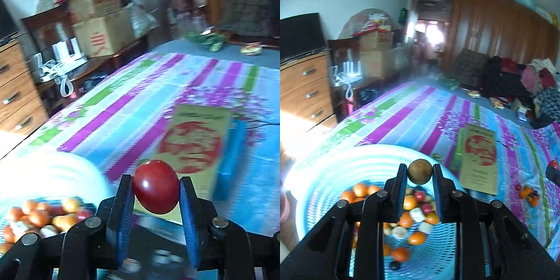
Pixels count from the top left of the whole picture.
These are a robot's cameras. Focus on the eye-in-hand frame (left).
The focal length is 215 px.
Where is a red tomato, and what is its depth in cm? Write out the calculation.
Pixel: (155, 191)
Opposite edges: (154, 159), (157, 214)
Apparent size = sqrt((157 - 154)^2 + (214 - 159)^2) = 55 px
Real size: about 3.0 cm
Depth = focal length * real size / apparent size = 215 * 3.0 / 55 = 11.7 cm
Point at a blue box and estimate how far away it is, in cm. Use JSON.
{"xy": [232, 164], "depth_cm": 36.5}
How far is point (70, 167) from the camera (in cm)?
39.8
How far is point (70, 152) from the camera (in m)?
0.575
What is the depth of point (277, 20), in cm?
128.5
